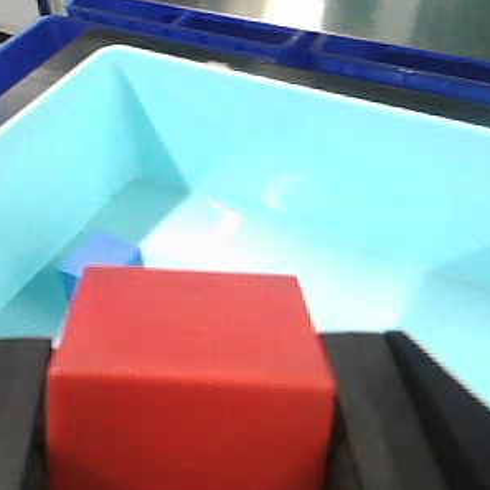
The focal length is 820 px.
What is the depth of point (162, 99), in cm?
51.2
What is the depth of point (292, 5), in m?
0.62
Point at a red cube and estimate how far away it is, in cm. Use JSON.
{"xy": [185, 401], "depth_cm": 9.3}
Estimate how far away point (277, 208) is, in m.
0.51
